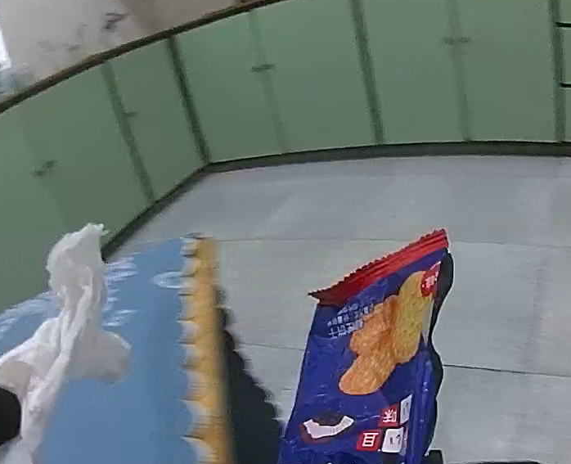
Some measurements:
[request] Depth difference? point (466, 29) vs. point (252, 307). Use a full sentence.
[reply] In this image, point (466, 29) is behind point (252, 307) by roughly 0.30 m.
[request] is point (69, 376) further away than 0.07 m from cam
[reply] yes
[request] quick q: point (424, 55) under 1 m from the cam?
[reply] no
[request] I'd like the distance from the camera to point (178, 436). Use a full sentence.
[reply] In camera coordinates, point (178, 436) has a depth of 0.29 m.
